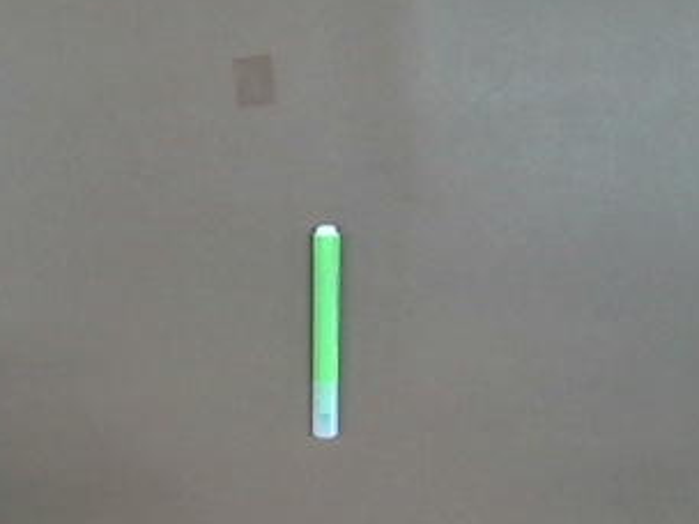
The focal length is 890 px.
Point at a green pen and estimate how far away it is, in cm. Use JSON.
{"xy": [327, 240], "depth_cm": 54.7}
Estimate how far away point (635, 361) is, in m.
0.564
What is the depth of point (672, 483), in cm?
57.5
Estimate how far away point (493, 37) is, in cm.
53.6
